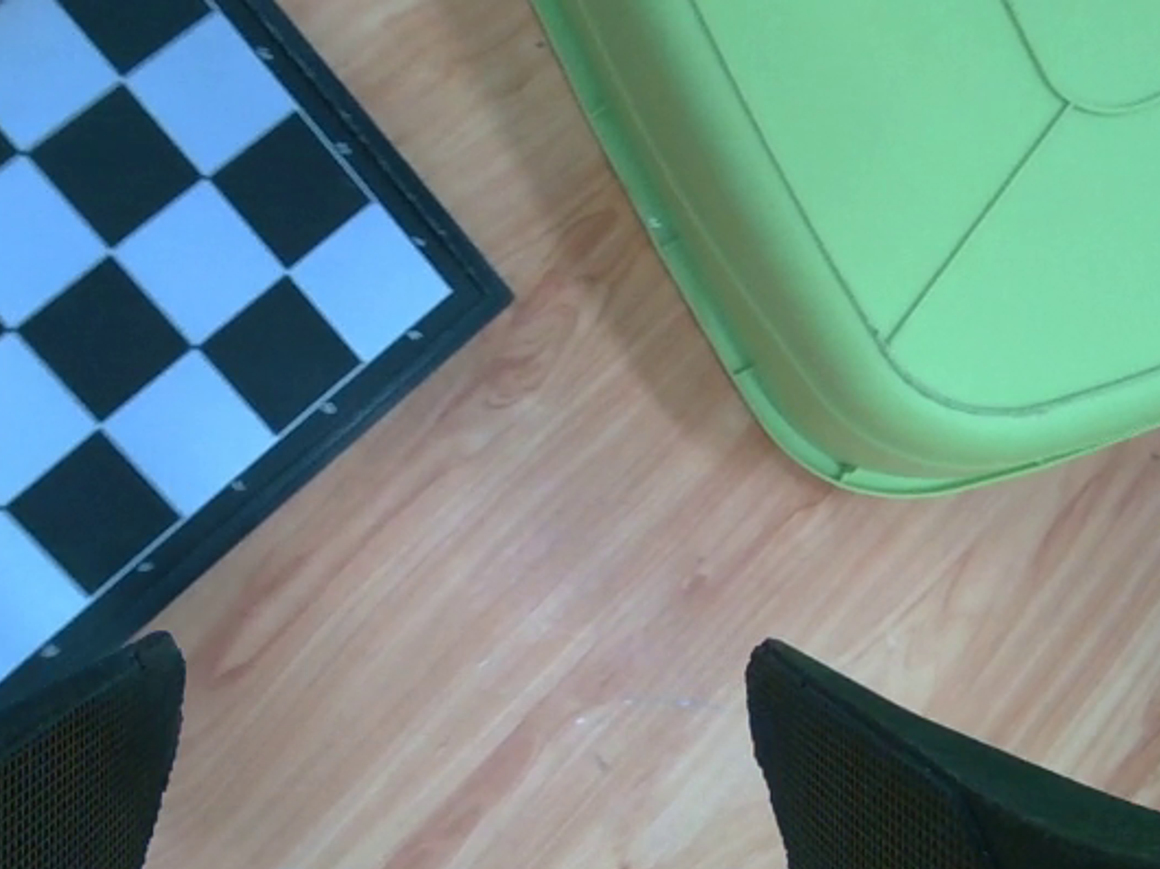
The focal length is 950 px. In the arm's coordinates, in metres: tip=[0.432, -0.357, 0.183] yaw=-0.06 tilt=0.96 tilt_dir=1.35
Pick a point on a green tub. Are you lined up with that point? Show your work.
Green tub: pixel (1005, 206)
Where the gripper would land, going straight down: (352, 620)
Error right in the image ≈ 0.153 m
Error up in the image ≈ 0.112 m
Image right, in the arm's axes = (cos(yaw), sin(yaw)) = (cos(-0.06), sin(-0.06)) = (0.998, -0.060)
Image up, in the arm's axes = (-sin(yaw), cos(yaw)) = (0.060, 0.998)
Move = error right × image right + error up × image up = 0.153 × (0.998, -0.060) + 0.112 × (0.060, 0.998) = (0.159, 0.103) m
New position = tip + move = (0.432, -0.357) + (0.159, 0.103) = (0.591, -0.254) m
Length of the move = √(0.159² + 0.103²) = 0.189 m
Lined up (within 0.02 m)? 0.189 ≥ 0.02, so no
